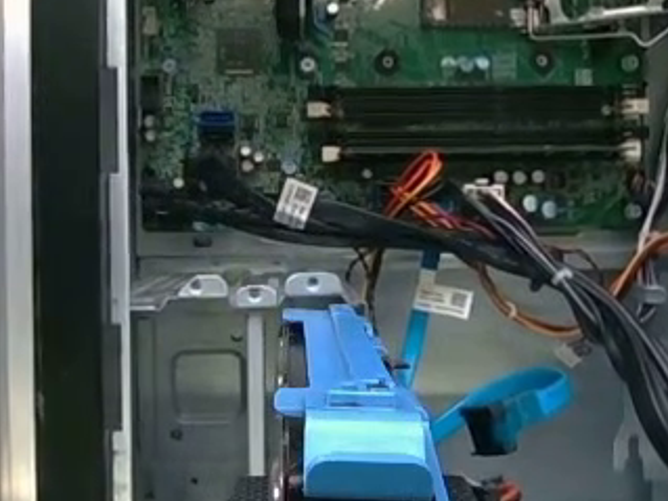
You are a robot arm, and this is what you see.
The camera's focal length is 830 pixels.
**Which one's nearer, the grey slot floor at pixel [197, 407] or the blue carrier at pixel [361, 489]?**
The blue carrier

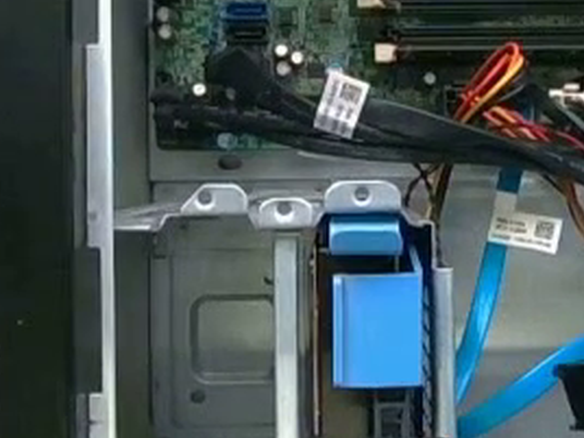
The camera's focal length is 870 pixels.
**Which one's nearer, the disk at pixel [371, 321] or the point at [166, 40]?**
The disk at pixel [371, 321]

